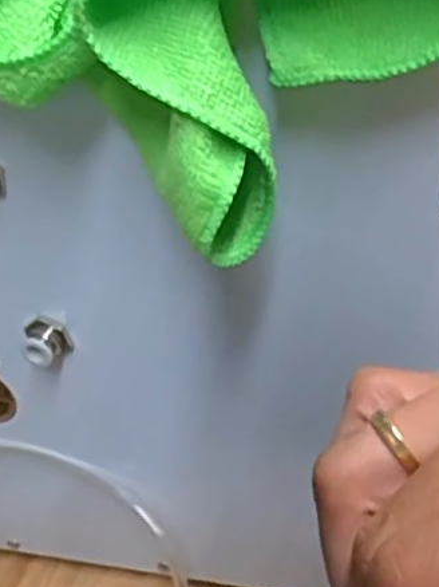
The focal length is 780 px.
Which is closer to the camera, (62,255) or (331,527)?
(331,527)

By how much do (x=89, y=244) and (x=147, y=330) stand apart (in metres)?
0.043

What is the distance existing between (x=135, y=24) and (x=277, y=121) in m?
0.056

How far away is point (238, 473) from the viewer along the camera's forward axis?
1.159 ft

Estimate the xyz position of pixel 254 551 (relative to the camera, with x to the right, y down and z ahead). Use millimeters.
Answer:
(18, 126, 388)

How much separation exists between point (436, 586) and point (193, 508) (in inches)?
10.14

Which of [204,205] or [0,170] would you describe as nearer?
[204,205]

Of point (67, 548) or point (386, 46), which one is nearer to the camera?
point (386, 46)

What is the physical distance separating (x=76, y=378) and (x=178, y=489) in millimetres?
75

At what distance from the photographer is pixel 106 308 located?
314 millimetres

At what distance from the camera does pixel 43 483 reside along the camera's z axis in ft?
1.321

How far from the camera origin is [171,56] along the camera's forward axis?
19.0 centimetres

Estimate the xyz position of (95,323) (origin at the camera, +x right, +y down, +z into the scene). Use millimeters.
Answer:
(-49, 12, 322)

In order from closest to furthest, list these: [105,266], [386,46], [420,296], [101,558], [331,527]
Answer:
[331,527] → [386,46] → [420,296] → [105,266] → [101,558]

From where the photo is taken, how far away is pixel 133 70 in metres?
0.191

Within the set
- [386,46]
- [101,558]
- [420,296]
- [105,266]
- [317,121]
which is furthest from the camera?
[101,558]

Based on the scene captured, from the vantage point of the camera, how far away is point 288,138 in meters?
0.235

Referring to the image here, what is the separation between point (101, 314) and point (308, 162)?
0.117 meters

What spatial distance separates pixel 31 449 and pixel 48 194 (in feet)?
0.504

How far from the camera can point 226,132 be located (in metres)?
0.192

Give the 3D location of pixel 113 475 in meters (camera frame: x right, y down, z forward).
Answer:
(-0.049, 0.085, 0.379)

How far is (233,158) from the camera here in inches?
7.76

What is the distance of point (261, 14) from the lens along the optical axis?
20.2 cm
